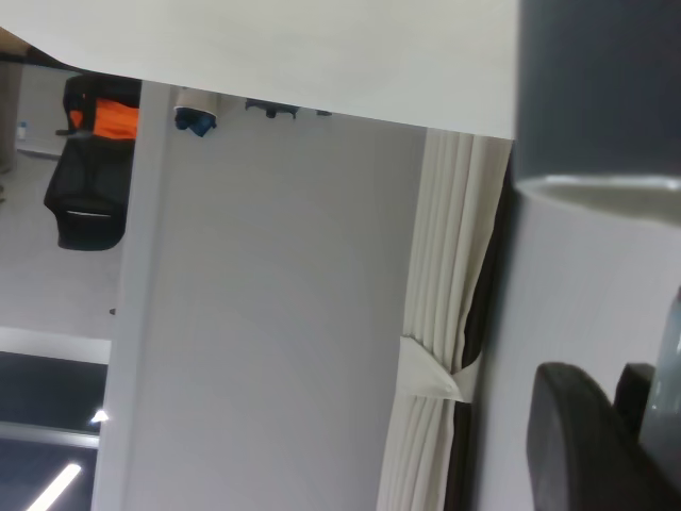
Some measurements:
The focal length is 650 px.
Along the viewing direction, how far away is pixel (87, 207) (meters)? I'd estimate 3.538 m.
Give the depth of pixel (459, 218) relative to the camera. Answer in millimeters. It's roughly 1181 mm from the lens.
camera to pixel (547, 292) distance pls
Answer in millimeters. Somewhere near 984 mm.
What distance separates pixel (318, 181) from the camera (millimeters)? I'd estimate 1466 mm.
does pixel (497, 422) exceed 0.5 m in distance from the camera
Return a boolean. true
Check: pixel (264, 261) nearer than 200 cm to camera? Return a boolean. true
